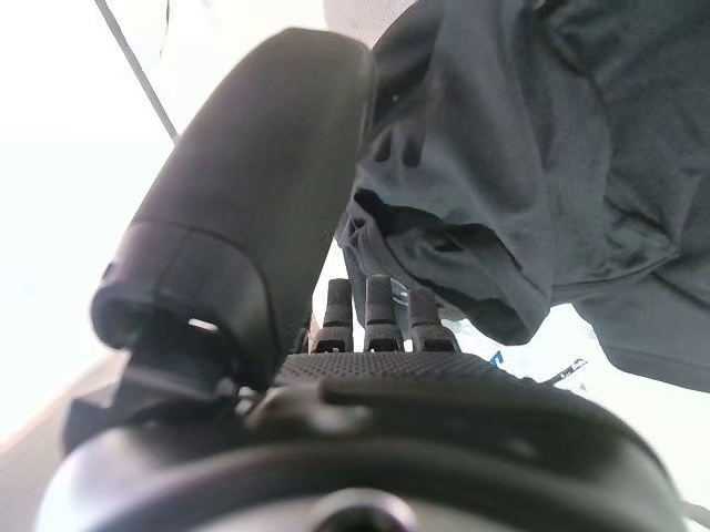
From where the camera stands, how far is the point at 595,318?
0.859 feet

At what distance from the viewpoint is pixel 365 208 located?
1.039ft

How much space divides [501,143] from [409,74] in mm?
94

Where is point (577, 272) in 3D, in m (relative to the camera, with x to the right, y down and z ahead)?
(0.177, 0.006, 0.242)

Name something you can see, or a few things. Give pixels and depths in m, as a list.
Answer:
- black cloth [533, 166]: 0.213 m

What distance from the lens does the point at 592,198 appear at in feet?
0.697

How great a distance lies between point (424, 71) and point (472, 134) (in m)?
0.067

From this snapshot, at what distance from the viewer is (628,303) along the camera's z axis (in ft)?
0.780

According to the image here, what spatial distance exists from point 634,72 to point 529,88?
0.168 feet

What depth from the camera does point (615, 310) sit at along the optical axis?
24.6cm

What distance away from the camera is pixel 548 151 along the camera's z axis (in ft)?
0.681

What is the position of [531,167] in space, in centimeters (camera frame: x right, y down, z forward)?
(12.8, -6.0, 21.4)

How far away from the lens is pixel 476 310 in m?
0.285

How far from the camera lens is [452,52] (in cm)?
23.2

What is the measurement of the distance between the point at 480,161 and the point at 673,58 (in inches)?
4.08
